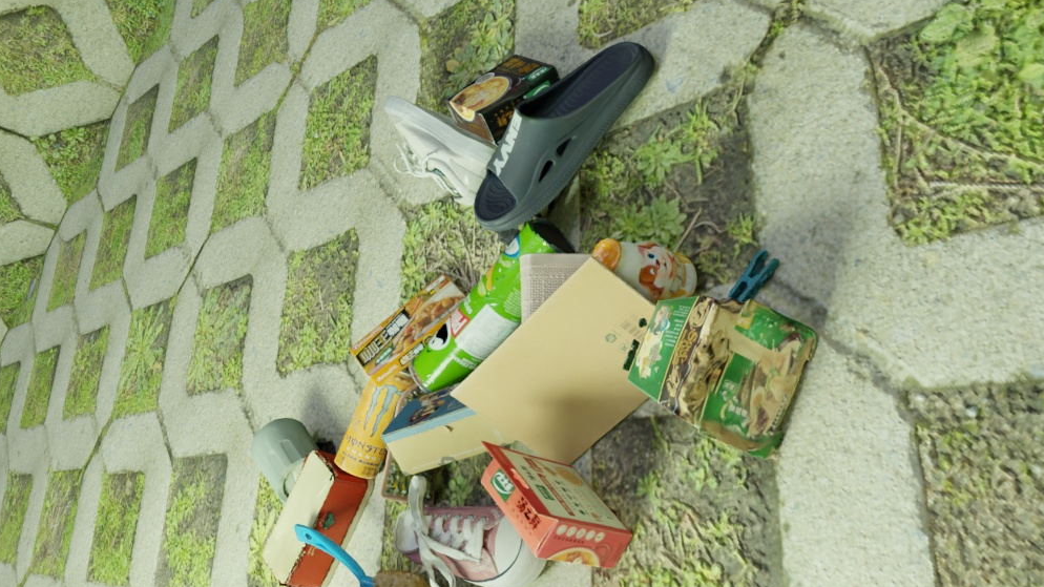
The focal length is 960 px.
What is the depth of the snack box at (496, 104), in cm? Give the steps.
Edges: (533, 59), (462, 129)
Actual size ≈ 12.1 cm
Size in pixels = √((533 - 462)² + (129 - 59)²) = 100 px
Distance from the camera = focal length × actual size / size in pixels = 960 × 12.1 / 100 = 116.2 cm
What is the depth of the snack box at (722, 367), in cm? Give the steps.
Edges: (646, 331), (794, 398)
Actual size ≈ 14.0 cm
Size in pixels = √((794 - 646)² + (398 - 331)²) = 162 px
Distance from the camera = focal length × actual size / size in pixels = 960 × 14.0 / 162 = 83.0 cm
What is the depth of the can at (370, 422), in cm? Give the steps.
Edges: (400, 365), (352, 475)
Actual size ≈ 15.2 cm
Size in pixels = √((400 - 352)² + (475 - 365)²) = 120 px
Distance from the camera = focal length × actual size / size in pixels = 960 × 15.2 / 120 = 121.6 cm
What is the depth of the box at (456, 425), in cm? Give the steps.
Edges: (403, 473), (513, 439)
Actual size ≈ 12.4 cm
Size in pixels = √((513 - 403)² + (473 - 439)²) = 115 px
Distance from the camera = focal length × actual size / size in pixels = 960 × 12.4 / 115 = 103.5 cm
